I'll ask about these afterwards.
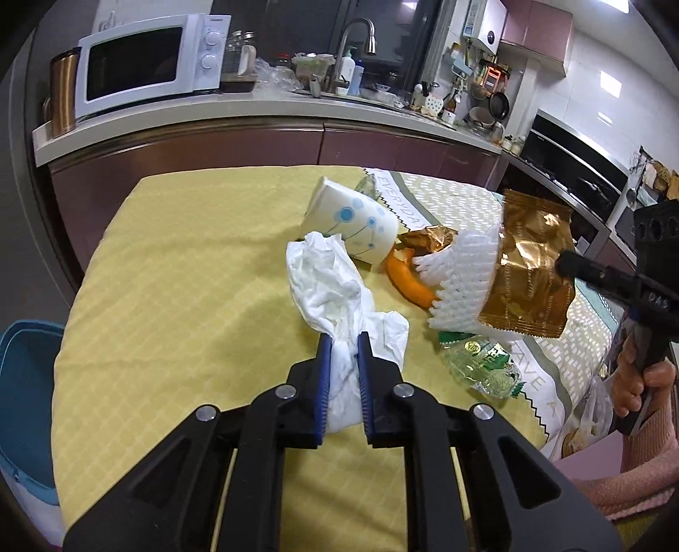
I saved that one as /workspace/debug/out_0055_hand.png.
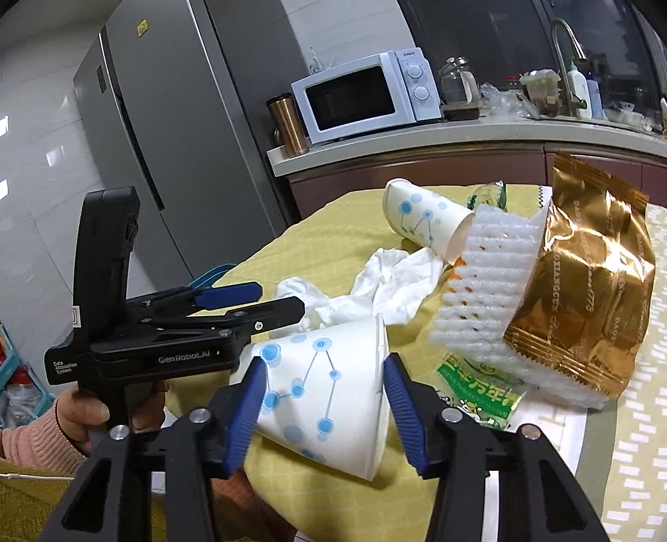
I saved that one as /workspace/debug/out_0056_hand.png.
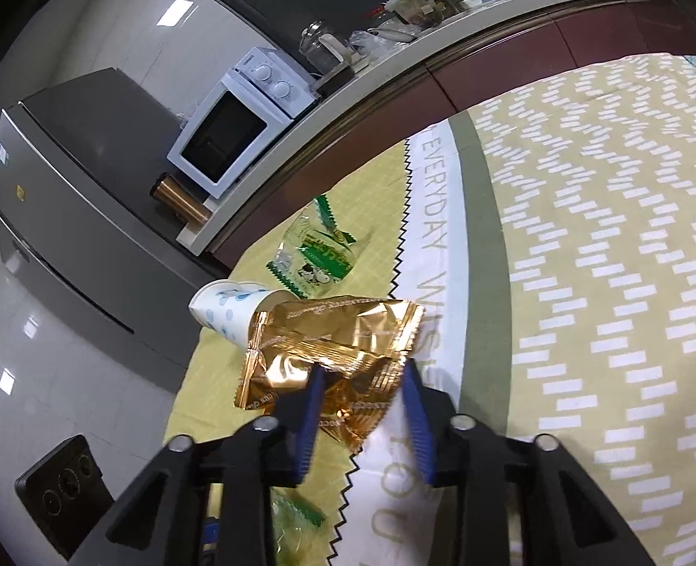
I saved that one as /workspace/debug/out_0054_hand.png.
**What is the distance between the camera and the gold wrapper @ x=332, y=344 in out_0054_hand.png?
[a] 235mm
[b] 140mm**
[b]

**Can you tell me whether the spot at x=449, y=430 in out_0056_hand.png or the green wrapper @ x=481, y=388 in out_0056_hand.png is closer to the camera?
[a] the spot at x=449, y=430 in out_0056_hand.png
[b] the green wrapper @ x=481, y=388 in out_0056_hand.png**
[a]

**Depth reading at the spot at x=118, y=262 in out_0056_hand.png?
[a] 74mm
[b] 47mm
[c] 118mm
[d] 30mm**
[c]

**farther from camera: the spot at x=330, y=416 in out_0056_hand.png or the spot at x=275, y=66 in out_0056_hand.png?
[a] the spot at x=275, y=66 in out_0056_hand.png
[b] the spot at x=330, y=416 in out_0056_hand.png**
[a]

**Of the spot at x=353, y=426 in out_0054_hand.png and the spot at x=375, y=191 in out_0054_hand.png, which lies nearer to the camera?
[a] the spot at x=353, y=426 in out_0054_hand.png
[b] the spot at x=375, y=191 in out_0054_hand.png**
[a]

